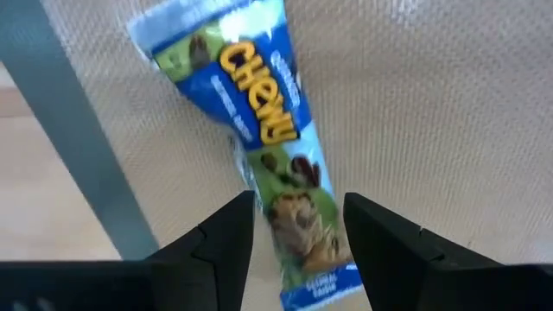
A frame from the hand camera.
Give me the range from the camera to the blue bar seen at (269,148).
A: 9.1 cm
B: 13.5 cm
A
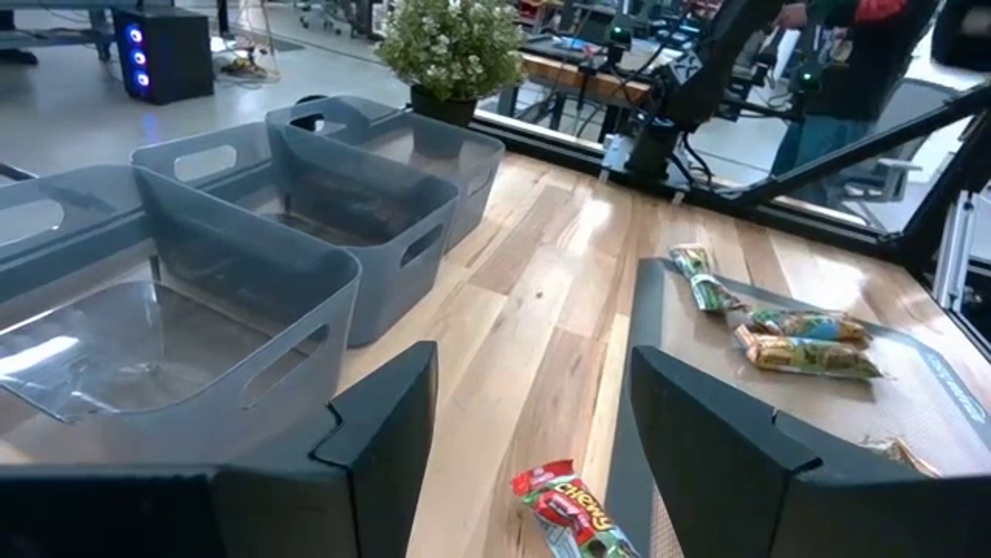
Give me the range from the camera to the red bar seen at (573,509).
A: 23.2 cm
B: 37.2 cm
C: 14.4 cm
D: 9.0 cm
A
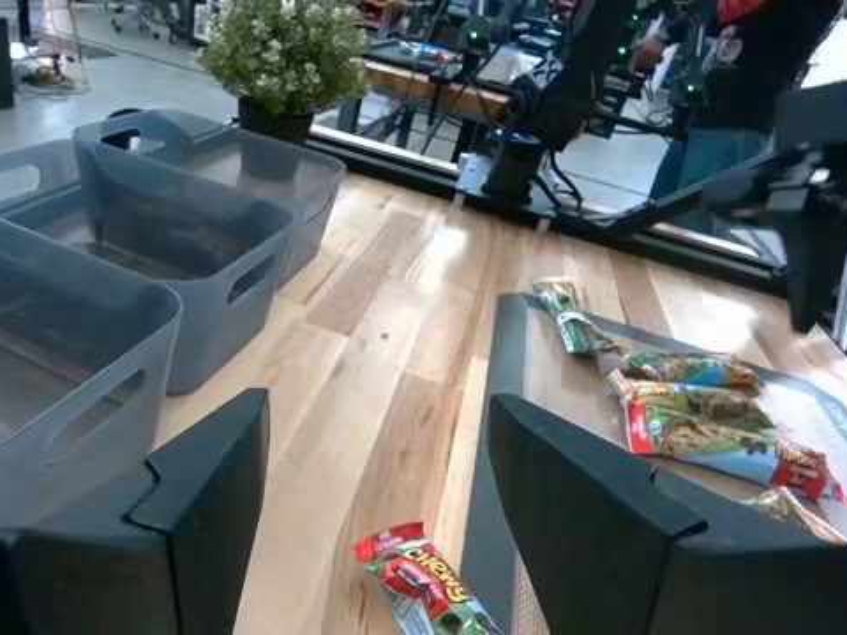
Give me the range from the camera to the lone red bar seen at (424,582).
A: 23.1 cm
B: 13.7 cm
A
